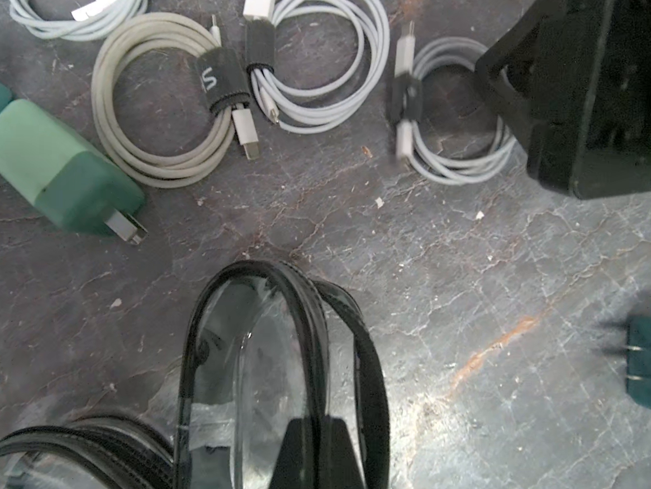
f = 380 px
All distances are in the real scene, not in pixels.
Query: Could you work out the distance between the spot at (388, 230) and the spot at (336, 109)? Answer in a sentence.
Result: The straight-line distance between the spot at (388, 230) and the spot at (336, 109) is 62 millimeters.
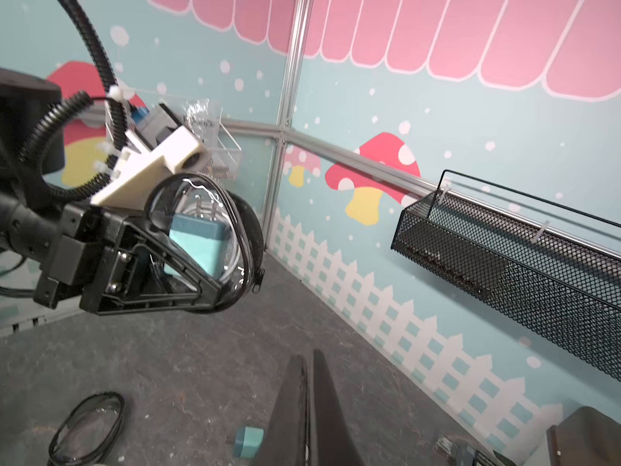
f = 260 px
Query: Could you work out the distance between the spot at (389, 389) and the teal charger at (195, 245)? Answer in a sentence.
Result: The straight-line distance between the spot at (389, 389) and the teal charger at (195, 245) is 613 millimeters.
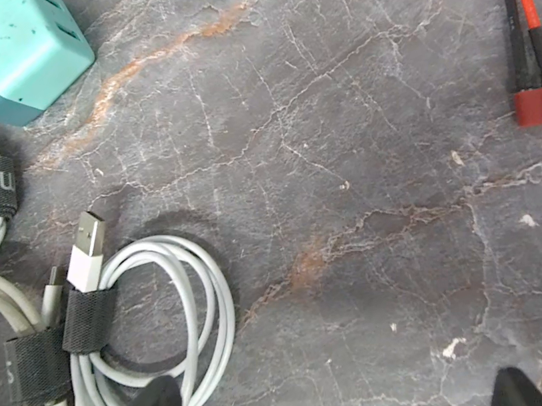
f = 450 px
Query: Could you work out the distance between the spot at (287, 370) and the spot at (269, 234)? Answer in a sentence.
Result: The straight-line distance between the spot at (287, 370) and the spot at (269, 234) is 46 millimeters.
